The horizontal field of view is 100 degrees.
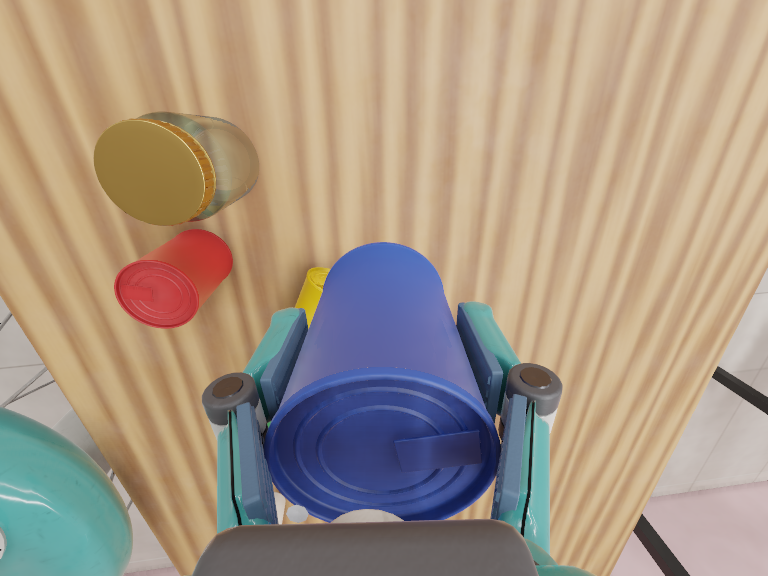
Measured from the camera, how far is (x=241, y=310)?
40.9cm

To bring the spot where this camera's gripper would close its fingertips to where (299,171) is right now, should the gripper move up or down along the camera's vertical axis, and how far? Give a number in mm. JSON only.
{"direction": "up", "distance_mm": 147}

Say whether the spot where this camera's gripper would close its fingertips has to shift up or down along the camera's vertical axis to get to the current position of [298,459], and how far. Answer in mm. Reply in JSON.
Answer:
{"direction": "down", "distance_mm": 28}

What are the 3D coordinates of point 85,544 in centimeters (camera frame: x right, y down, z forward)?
(-39.9, 34.3, 43.1)

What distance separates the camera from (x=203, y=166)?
22.0cm

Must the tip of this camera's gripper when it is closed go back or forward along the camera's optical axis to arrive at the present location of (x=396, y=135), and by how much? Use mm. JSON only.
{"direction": "forward", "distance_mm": 205}

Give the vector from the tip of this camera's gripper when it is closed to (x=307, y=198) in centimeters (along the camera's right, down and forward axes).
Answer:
(-8.4, -12.2, 22.3)

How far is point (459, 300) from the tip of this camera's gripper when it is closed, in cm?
31.8

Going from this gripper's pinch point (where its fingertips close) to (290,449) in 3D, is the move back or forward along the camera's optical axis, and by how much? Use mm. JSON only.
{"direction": "back", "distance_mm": 40}

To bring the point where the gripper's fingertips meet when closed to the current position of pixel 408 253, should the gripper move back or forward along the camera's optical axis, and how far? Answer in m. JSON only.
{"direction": "forward", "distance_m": 0.026}

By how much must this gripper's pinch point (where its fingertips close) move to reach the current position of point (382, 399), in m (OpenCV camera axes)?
(0.000, 0.007, -0.049)

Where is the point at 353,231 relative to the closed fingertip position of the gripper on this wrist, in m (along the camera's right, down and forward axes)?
(-0.035, -0.089, 0.245)

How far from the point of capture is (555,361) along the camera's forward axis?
0.502m

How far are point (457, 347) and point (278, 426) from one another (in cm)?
5.9

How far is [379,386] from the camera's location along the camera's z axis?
0.275 ft

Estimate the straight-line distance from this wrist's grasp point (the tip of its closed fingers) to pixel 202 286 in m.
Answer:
0.238

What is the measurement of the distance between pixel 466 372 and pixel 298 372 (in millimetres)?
50

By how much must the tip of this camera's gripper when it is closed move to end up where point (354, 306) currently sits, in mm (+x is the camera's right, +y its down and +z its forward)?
(-9, -16, -24)

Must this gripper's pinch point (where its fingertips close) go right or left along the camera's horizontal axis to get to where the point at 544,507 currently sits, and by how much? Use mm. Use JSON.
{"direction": "right", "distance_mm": 36}

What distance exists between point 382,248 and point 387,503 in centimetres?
10.5
